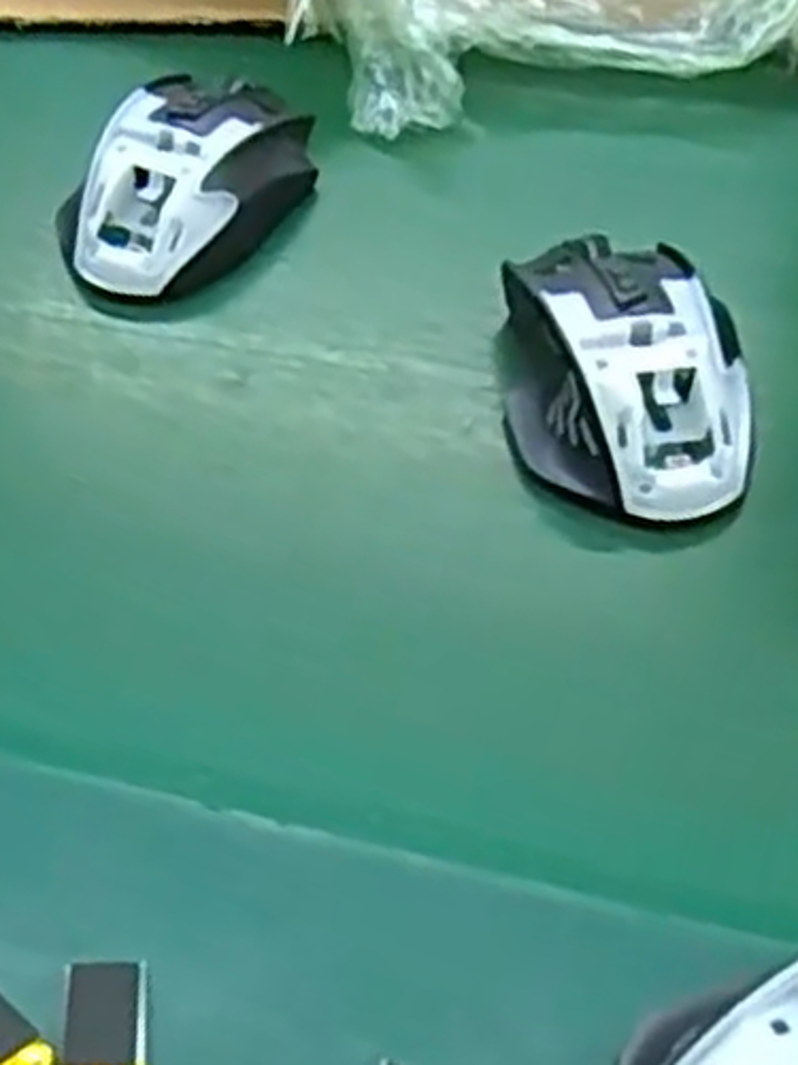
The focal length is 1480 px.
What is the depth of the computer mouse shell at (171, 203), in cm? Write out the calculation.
Endpoints: (74, 190), (313, 188)
Actual span ≈ 8.9 cm
Apparent span = √((313 - 74)² + (190 - 188)²) = 239 px
Depth = focal length · actual span / apparent span = 1480 · 8.9 / 239 = 55.1 cm
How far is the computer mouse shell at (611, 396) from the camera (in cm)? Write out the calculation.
Endpoints: (659, 243), (659, 524)
Actual span ≈ 9.0 cm
Apparent span = 524 - 243 = 281 px
Depth = focal length · actual span / apparent span = 1480 · 9.0 / 281 = 47.4 cm
